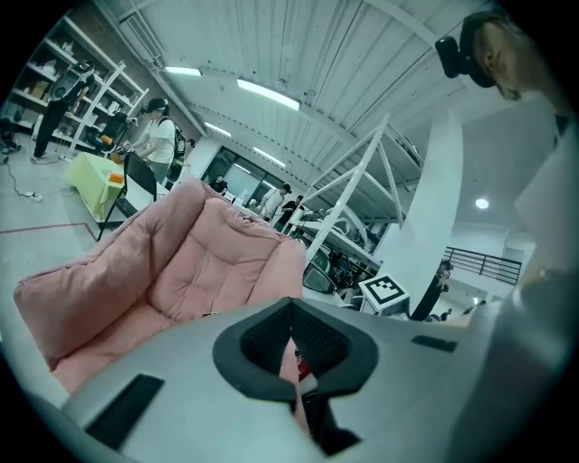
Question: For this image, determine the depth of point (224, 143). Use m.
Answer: 4.682 meters

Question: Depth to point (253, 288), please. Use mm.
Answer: 518 millimeters

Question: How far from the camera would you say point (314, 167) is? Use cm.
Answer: 409.6 centimeters

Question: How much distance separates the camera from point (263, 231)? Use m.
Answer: 0.615 meters

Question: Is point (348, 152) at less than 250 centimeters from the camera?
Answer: Yes

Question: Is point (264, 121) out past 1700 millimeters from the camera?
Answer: Yes

